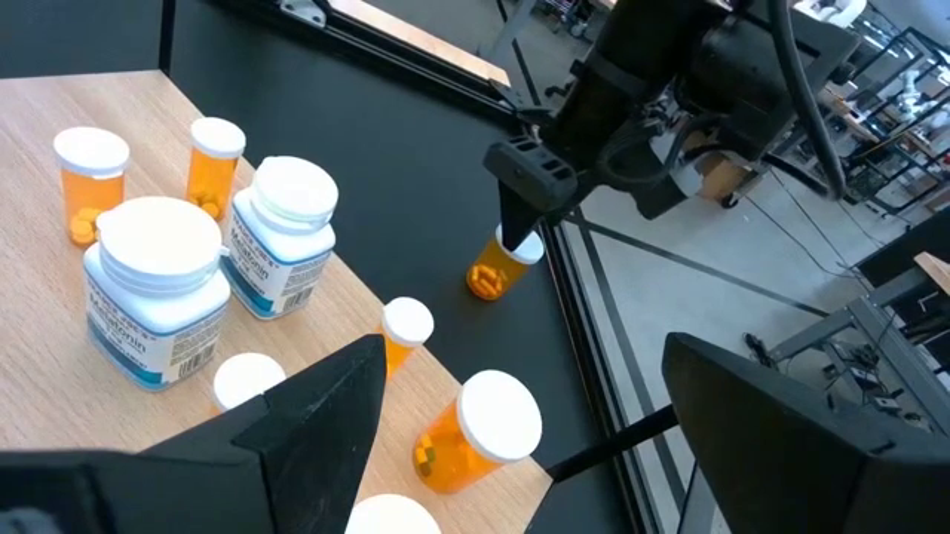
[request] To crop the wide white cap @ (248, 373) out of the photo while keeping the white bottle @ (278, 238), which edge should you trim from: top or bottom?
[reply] Bottom
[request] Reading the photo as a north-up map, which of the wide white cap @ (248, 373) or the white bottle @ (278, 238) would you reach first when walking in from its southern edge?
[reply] The wide white cap
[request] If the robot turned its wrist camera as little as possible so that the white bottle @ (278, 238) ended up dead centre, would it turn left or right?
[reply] Left
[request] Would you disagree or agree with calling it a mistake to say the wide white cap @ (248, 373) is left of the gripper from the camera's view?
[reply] Disagree
